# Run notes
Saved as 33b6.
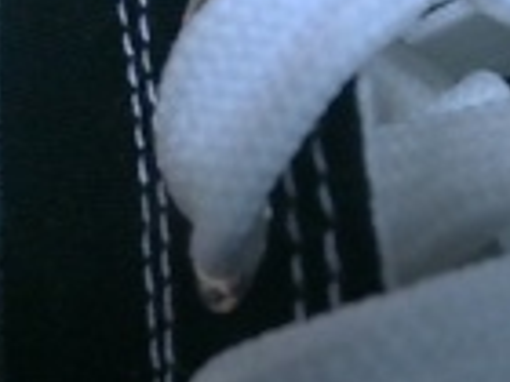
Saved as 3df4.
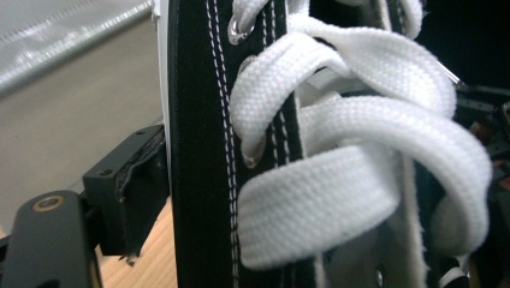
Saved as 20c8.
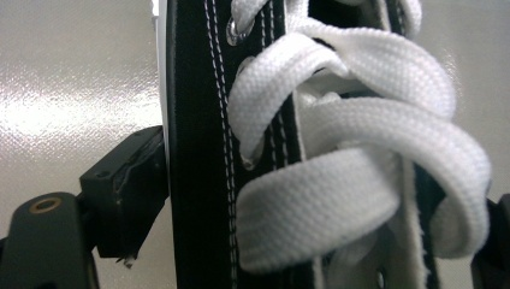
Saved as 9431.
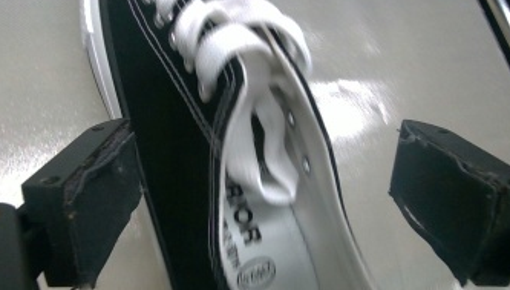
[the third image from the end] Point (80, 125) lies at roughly thirty centimetres from the camera.
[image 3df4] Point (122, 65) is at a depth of thirty-three centimetres.
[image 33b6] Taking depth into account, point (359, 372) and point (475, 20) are three centimetres apart.
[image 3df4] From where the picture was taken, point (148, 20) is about thirty-six centimetres away.
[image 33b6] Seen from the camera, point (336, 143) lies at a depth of six centimetres.
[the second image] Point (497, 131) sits twenty-six centimetres from the camera.
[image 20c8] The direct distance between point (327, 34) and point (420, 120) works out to three centimetres.
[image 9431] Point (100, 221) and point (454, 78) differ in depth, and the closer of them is point (100, 221).
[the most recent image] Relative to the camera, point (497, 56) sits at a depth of thirty-six centimetres.
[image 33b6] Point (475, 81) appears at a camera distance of seven centimetres.
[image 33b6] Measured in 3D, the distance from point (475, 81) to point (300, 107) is two centimetres.
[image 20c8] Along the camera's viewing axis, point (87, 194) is seven centimetres out.
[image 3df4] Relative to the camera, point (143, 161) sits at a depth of eight centimetres.
